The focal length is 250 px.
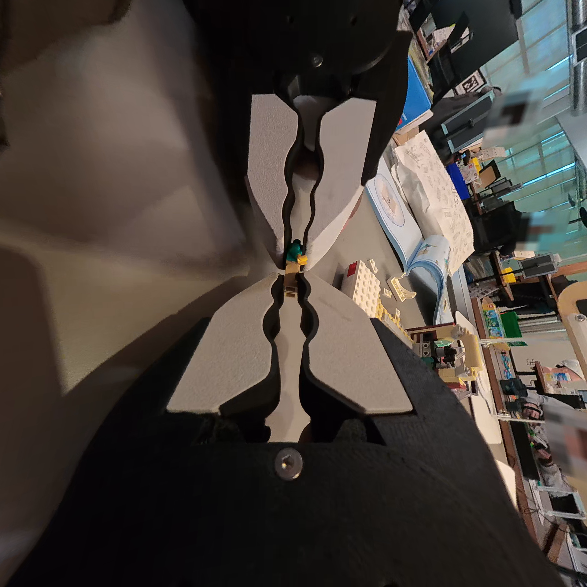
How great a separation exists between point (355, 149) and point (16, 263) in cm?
15.0

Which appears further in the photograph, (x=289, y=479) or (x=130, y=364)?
(x=130, y=364)

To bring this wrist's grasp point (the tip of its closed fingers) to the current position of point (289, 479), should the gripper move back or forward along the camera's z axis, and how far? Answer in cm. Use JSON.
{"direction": "back", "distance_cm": 9.5}

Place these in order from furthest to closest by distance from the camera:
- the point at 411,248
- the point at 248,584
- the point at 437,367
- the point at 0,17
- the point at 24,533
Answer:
the point at 411,248
the point at 437,367
the point at 0,17
the point at 24,533
the point at 248,584

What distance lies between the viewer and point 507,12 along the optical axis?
3.533m

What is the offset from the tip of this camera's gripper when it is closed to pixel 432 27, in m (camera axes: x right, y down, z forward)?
(2.201, -4.201, 3.755)

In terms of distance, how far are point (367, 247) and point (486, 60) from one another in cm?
574.0

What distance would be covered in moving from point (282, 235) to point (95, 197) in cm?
8.6

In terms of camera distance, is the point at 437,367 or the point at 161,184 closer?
the point at 161,184

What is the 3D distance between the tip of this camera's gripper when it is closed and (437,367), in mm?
176

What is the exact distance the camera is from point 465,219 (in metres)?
0.483

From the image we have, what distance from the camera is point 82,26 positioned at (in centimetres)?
12.3

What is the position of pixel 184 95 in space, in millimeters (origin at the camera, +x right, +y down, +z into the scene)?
(-69, -126, 156)

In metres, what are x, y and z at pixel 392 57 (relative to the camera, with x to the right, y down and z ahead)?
(0.048, -0.115, 0.120)

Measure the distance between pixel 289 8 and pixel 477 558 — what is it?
200mm

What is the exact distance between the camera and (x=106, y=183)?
0.112 meters

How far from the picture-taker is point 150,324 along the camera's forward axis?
0.363 ft

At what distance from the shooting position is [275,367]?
0.075 metres

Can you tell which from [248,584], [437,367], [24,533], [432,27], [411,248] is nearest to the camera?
[248,584]

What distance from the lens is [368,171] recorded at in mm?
128

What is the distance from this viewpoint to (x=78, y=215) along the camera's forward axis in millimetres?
102

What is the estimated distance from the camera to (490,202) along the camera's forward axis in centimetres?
401.4

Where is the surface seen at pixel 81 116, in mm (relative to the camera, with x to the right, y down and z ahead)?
(-97, -81, 112)

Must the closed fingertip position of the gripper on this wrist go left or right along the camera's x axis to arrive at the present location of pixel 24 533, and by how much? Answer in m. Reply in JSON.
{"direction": "left", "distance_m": 0.079}

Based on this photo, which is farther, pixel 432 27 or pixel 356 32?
pixel 432 27

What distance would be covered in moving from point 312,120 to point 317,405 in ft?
0.527
